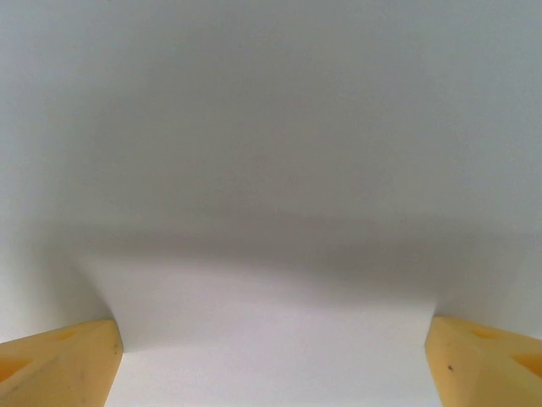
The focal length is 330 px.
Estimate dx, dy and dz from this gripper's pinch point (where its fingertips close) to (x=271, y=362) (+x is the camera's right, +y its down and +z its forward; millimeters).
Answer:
(-1, 10, 4)

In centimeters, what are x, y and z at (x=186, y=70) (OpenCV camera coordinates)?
(-1.6, -2.5, 6.2)

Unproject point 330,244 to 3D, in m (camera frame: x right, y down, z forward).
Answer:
(0.014, 0.009, 0.079)

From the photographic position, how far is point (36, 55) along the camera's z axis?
0.060 m

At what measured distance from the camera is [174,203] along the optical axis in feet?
0.243

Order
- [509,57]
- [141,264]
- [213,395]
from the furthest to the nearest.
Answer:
[213,395] > [141,264] > [509,57]

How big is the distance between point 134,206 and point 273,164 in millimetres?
33

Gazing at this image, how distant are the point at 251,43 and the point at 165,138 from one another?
2.5 cm

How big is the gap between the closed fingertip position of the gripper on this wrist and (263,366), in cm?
1.3

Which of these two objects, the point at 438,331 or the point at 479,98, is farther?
the point at 438,331

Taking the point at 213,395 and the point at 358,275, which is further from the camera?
the point at 213,395

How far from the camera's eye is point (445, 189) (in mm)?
73

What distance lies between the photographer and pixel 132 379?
0.100m

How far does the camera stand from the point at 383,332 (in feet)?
0.303

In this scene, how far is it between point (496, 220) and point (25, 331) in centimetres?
12.5

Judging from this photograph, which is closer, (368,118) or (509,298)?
(368,118)

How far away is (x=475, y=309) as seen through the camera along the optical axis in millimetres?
89

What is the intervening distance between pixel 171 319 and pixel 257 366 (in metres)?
0.030

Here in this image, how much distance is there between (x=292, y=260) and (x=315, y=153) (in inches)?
1.07

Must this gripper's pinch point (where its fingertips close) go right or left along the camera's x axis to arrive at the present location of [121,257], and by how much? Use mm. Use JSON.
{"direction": "left", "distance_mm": 37}

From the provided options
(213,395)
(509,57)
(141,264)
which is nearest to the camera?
(509,57)

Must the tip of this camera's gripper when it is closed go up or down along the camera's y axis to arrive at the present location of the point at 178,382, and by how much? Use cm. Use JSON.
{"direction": "down", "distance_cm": 1.8}

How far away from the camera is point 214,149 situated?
6.9 cm

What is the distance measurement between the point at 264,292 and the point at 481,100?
0.064 metres

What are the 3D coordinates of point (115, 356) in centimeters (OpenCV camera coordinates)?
(-4.3, 4.2, 9.2)

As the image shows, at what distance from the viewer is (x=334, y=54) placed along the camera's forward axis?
0.200 feet

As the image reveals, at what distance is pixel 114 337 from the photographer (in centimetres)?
9.1
